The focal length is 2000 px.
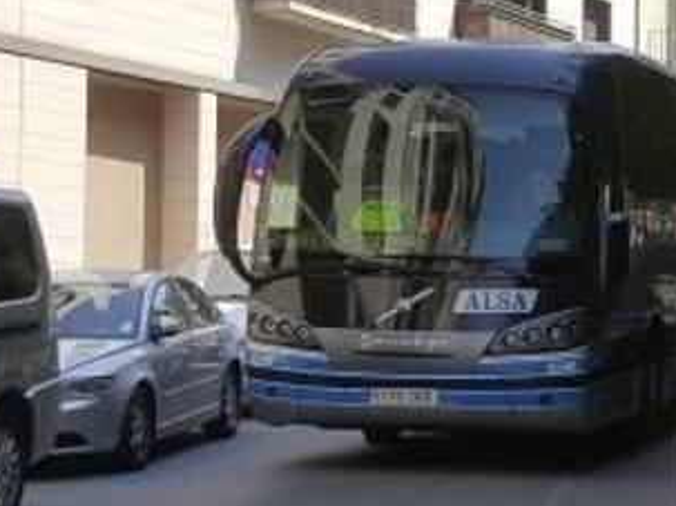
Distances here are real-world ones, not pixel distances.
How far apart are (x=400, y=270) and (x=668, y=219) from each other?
3649 millimetres

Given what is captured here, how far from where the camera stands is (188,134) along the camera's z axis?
30.7 meters

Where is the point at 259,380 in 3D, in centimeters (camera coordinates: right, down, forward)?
(-57, 93, 1475)

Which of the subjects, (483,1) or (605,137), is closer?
(605,137)

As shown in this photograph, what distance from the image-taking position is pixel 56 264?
26.5 meters

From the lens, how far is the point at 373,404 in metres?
14.3

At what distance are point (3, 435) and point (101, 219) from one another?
17.8 metres

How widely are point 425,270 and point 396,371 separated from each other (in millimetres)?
753

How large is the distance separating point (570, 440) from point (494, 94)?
3.27 metres

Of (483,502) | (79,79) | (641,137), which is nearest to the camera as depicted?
(483,502)

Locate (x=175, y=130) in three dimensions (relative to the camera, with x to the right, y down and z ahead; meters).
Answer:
(-2.48, -1.88, 30.79)

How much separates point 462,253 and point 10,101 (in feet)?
42.0

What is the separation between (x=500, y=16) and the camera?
130 feet

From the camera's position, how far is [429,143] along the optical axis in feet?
48.1

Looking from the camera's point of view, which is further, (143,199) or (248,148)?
(143,199)

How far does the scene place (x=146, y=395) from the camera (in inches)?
593

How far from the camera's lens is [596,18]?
48.0m

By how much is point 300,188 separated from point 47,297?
2.85 meters

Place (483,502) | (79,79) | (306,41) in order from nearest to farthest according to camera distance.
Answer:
(483,502) → (79,79) → (306,41)

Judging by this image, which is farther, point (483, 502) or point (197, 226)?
point (197, 226)

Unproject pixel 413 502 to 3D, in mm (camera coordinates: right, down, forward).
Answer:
(489, 1606, 12856)

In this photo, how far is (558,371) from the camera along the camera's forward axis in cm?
1409

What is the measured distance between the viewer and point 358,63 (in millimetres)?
14977
